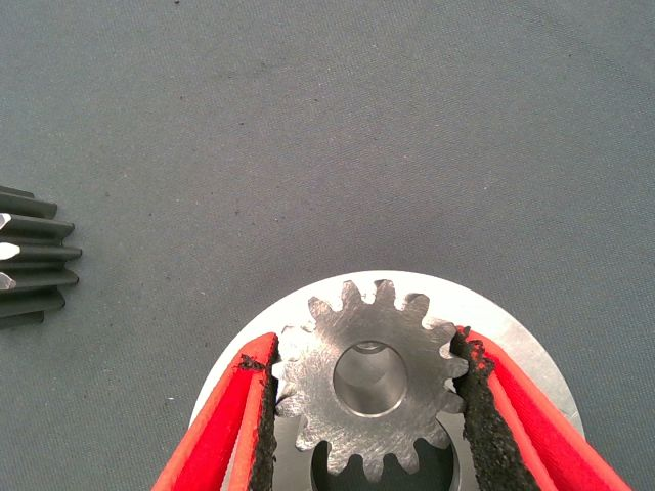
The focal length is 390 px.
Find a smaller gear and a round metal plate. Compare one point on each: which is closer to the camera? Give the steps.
Smaller gear: at (368, 410), depth ≈ 7.9 cm
Round metal plate: at (511, 338), depth ≈ 13.3 cm
Compare the depths: 7.9 < 13.3
Answer: smaller gear
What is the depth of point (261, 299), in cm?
14.2
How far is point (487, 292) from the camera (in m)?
0.14
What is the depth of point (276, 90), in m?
0.14
